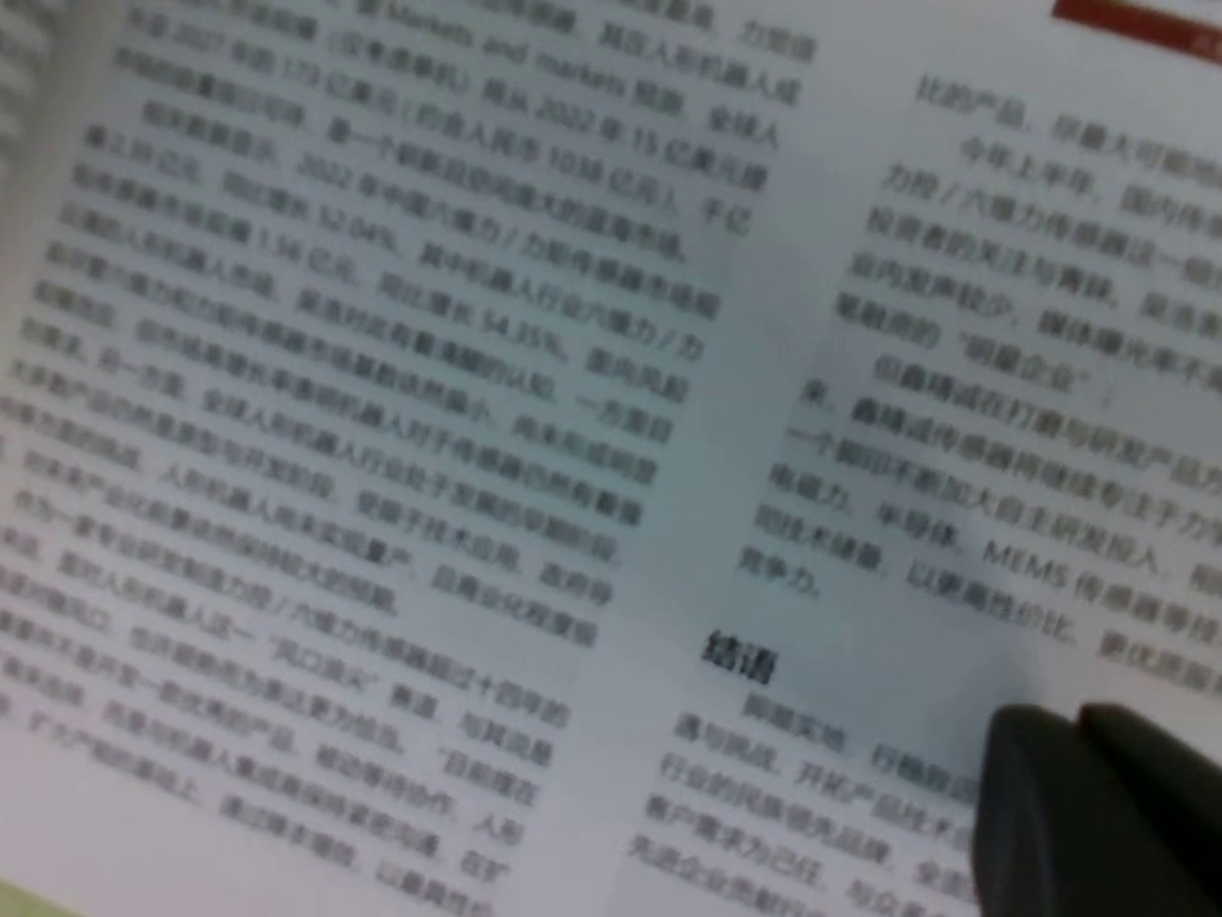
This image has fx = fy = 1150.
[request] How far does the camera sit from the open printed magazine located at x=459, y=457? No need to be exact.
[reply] 5 inches
